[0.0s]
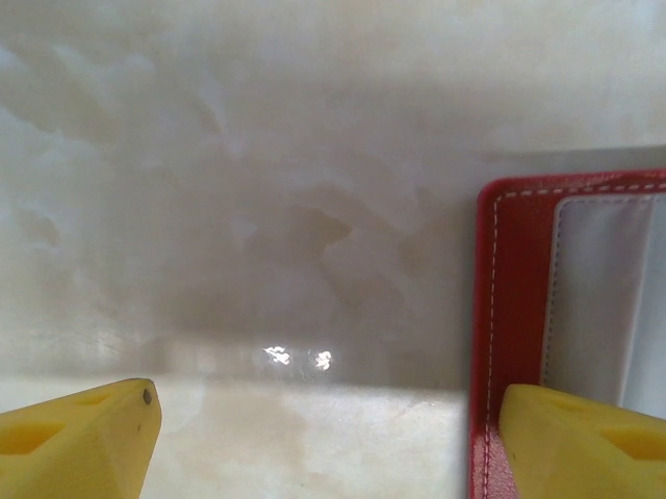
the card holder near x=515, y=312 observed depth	9.1 centimeters
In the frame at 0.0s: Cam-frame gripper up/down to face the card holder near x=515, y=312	up
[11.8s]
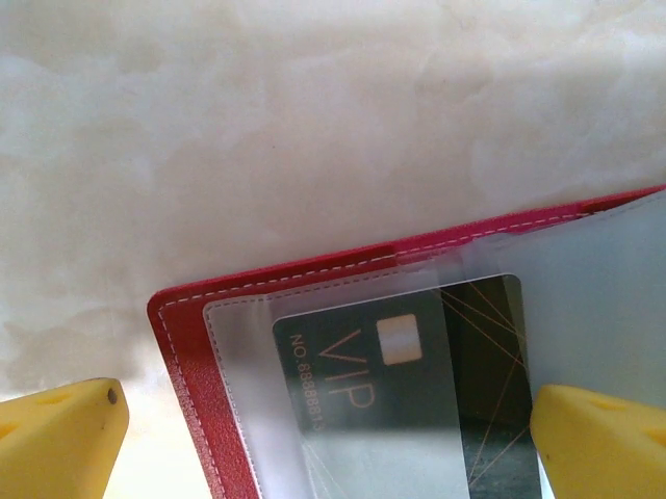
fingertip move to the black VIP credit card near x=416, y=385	2.0 centimeters right, 0.3 centimeters up and 0.2 centimeters forward
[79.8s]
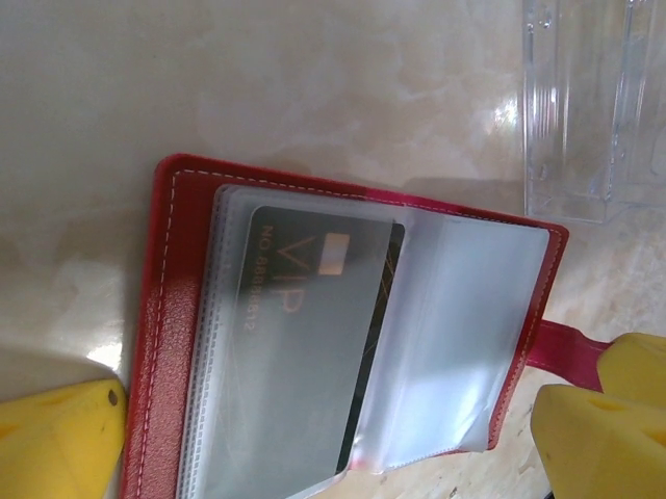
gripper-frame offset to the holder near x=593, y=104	13.0 centimeters right, 5.0 centimeters up and 14.3 centimeters forward
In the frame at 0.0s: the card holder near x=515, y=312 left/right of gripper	right
